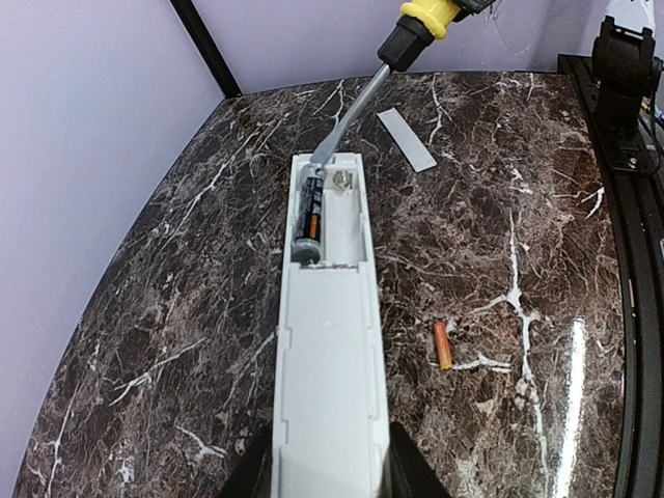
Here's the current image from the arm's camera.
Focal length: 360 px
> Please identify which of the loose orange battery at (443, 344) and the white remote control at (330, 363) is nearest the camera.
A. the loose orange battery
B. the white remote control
B.
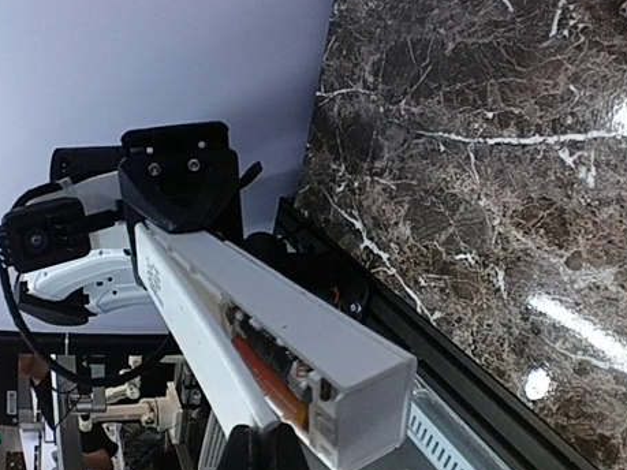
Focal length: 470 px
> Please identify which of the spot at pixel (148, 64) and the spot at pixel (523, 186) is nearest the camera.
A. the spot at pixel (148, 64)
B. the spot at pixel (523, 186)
B.
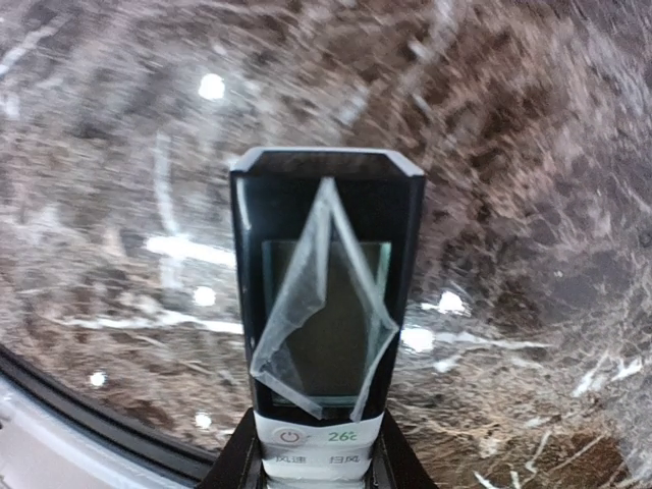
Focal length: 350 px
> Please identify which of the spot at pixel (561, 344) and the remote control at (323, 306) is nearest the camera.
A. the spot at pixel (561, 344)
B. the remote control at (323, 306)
B.
